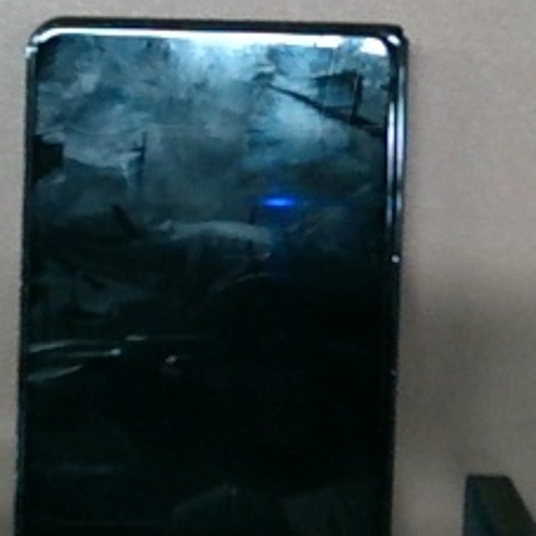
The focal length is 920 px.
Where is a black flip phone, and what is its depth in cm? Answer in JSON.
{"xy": [218, 161], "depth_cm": 16.6}
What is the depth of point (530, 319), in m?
0.18
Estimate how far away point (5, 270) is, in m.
0.18
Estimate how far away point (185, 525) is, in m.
0.17
